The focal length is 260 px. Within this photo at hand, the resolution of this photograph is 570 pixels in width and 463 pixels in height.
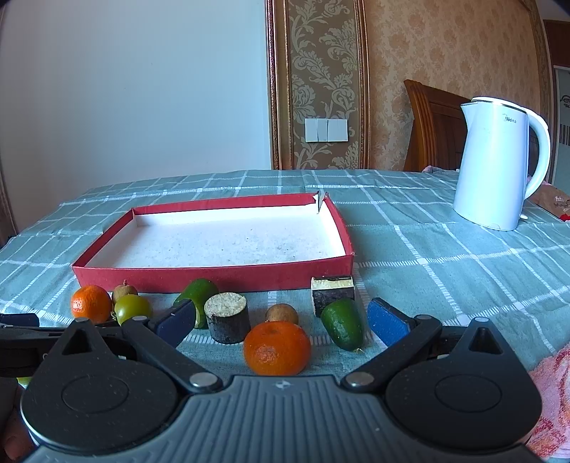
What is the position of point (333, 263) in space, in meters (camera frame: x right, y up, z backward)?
(0.048, -0.024, -0.244)

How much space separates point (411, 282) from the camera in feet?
0.845

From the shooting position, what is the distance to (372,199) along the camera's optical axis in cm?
49.3

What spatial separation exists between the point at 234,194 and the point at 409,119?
38.93 inches

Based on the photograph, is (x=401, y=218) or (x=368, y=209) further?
(x=368, y=209)

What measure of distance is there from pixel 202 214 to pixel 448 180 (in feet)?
2.165

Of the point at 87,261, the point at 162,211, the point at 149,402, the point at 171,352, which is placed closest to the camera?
the point at 149,402

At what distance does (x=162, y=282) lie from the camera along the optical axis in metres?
0.242

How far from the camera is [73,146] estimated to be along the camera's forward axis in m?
0.770

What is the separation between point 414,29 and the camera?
2.879 feet

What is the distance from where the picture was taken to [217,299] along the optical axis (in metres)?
0.207

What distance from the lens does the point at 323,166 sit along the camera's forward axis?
0.991 metres

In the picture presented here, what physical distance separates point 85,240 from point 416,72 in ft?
4.604

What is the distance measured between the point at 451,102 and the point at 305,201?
46.70 inches

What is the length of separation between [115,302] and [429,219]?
463mm

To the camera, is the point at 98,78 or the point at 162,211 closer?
the point at 162,211

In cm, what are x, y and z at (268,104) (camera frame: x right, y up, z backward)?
(-4.6, 45.7, -83.9)

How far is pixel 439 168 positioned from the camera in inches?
39.45

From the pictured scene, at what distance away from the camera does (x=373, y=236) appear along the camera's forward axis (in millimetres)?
357

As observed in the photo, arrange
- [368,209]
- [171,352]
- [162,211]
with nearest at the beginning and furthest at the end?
[171,352] → [162,211] → [368,209]

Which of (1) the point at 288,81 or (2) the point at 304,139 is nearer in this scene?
(1) the point at 288,81

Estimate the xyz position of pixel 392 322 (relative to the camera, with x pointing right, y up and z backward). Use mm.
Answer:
(46, -35, -101)

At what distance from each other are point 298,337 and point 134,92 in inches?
39.55
